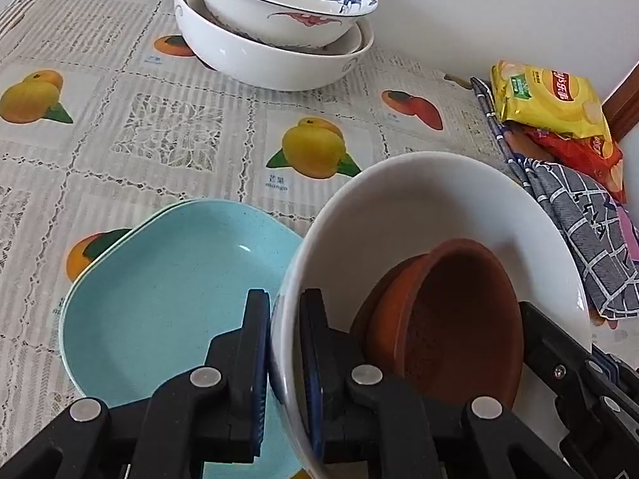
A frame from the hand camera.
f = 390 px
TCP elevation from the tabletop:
10.1 centimetres
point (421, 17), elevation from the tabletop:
5.8 centimetres
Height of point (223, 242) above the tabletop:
1.6 centimetres
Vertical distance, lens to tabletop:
22.1 centimetres
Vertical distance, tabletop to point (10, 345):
0.0 centimetres
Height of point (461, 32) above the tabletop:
6.1 centimetres
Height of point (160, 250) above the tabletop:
1.7 centimetres
